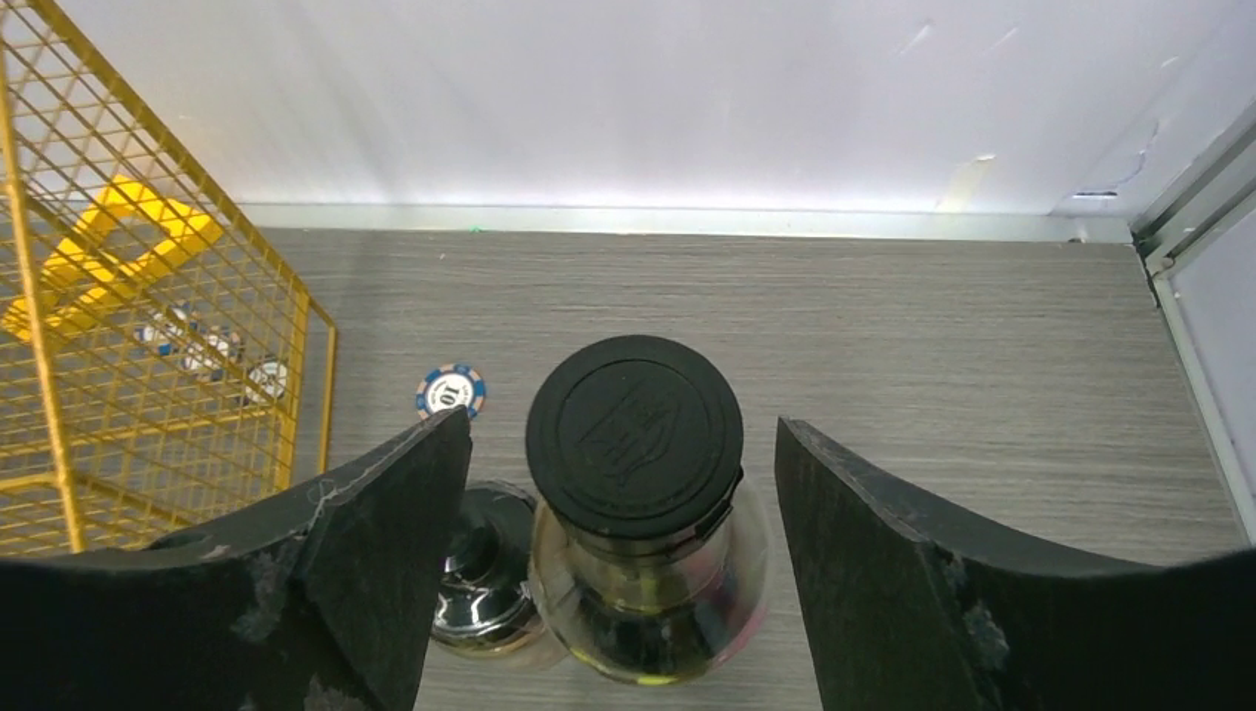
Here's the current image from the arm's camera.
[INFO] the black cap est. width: 3 centimeters
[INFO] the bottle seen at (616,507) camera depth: 8 centimeters
